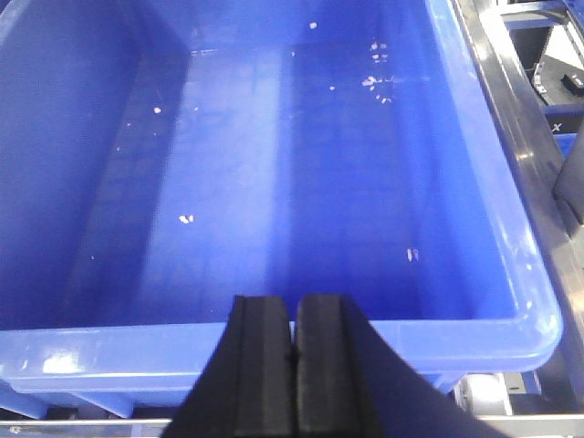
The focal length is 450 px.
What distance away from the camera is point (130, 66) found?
0.563 metres

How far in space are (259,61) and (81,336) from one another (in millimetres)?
449

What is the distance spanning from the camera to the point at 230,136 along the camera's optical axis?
503 mm

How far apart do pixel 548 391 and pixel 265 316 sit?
32.0 centimetres

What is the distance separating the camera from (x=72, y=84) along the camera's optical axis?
432 mm

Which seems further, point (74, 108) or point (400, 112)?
point (400, 112)

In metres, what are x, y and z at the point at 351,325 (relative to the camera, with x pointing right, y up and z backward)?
(0.012, -0.026, -0.097)

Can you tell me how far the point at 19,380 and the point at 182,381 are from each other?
0.232 feet

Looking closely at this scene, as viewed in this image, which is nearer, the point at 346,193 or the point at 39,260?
the point at 39,260

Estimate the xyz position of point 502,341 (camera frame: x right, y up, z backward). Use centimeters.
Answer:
(8.4, -5.6, -18.4)

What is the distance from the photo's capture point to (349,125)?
1.633 feet

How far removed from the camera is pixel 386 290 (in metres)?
0.376

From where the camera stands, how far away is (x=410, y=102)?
0.414m

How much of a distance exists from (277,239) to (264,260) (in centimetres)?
2.4

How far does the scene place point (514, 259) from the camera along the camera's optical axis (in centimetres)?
20.4

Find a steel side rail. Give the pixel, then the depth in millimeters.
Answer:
(520, 119), 459 millimeters

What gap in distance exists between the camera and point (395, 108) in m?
0.503

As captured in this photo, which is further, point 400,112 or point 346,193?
point 400,112
